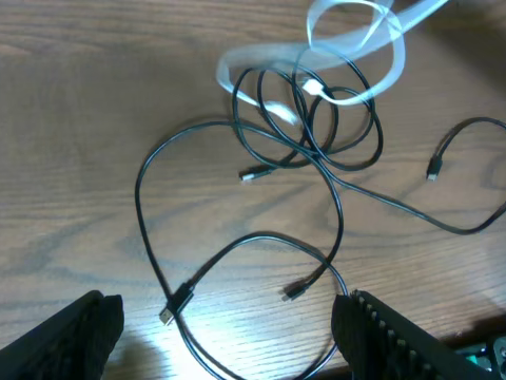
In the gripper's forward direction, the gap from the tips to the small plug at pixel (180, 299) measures 19 cm.
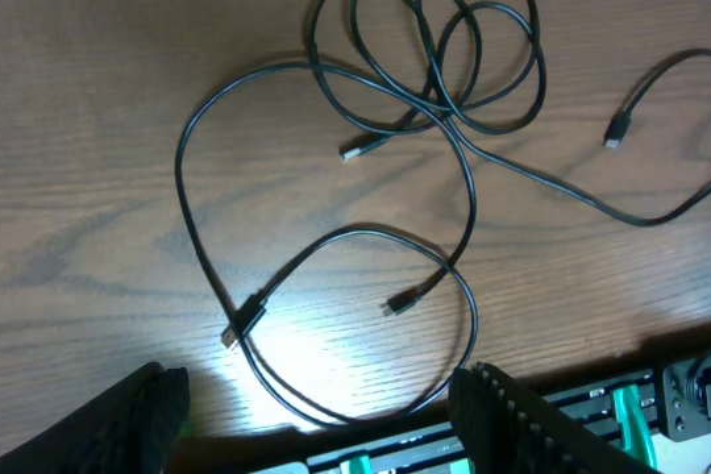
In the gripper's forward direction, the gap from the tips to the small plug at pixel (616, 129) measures 29 cm.
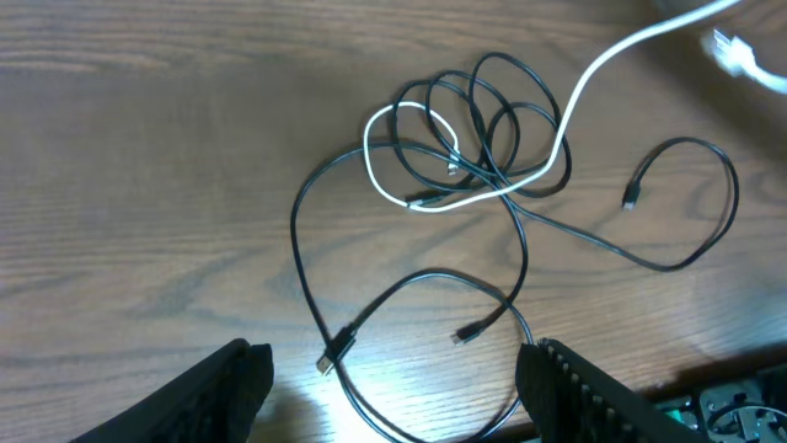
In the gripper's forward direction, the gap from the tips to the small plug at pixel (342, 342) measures 20 cm.
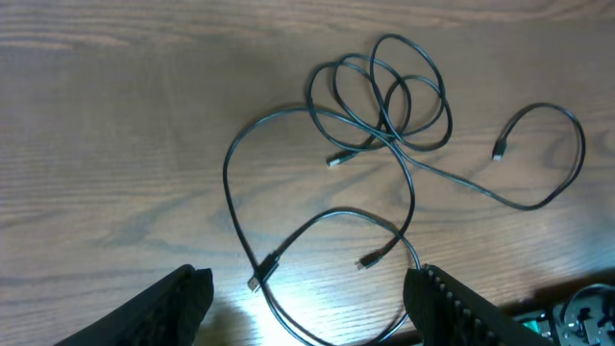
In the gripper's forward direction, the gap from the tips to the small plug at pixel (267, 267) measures 19 cm.
